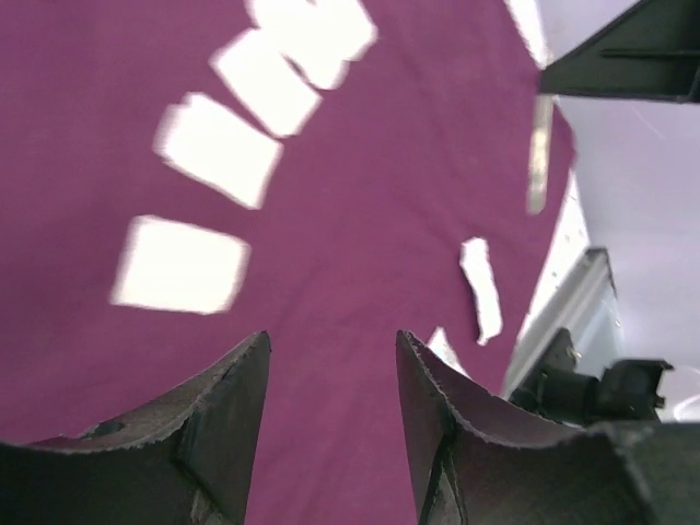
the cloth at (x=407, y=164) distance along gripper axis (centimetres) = 24.7
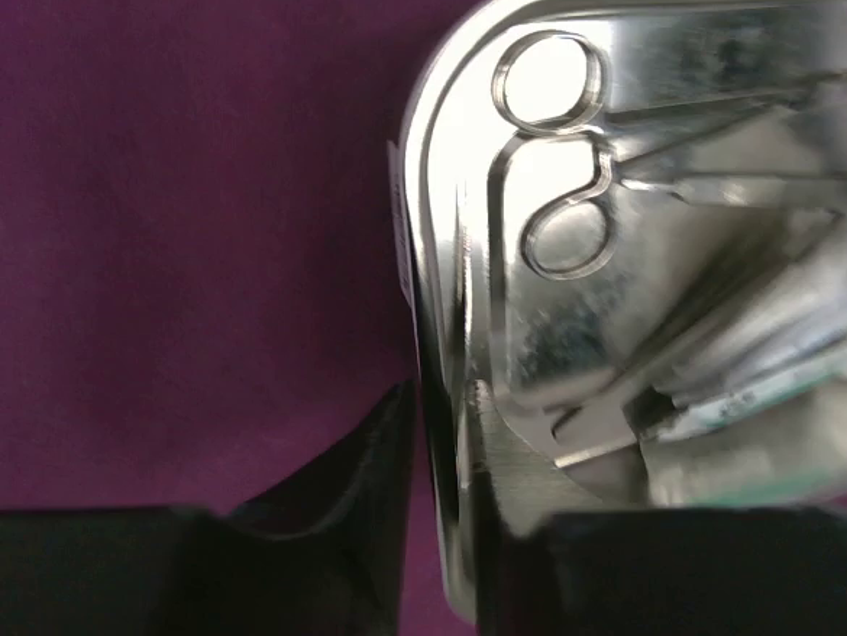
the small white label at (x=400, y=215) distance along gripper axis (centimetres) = 2.2
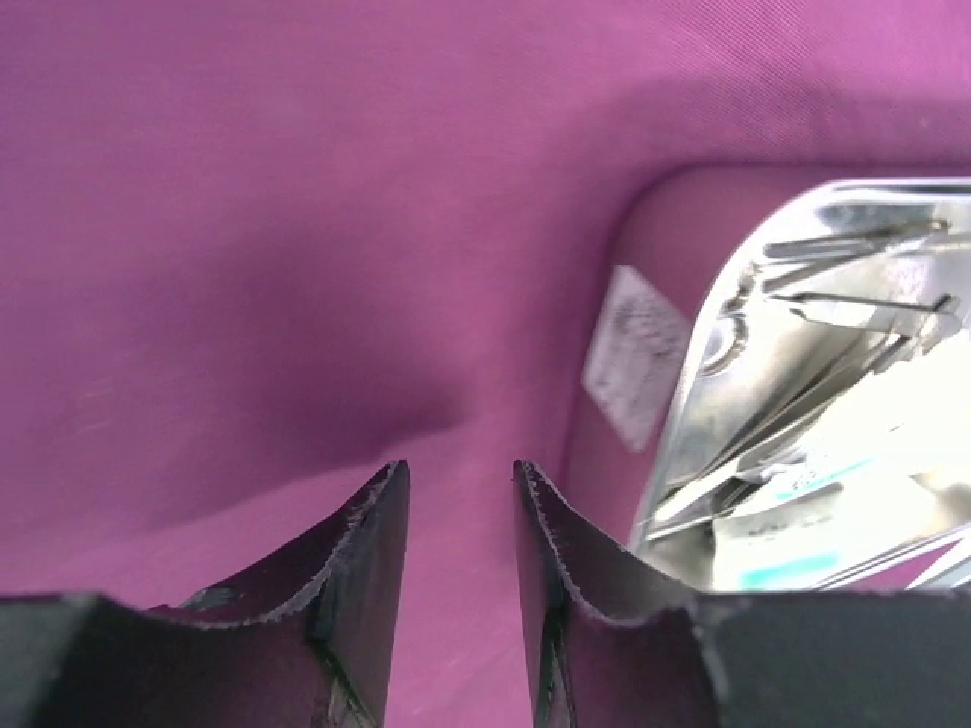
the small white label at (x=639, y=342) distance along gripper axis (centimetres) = 1.9
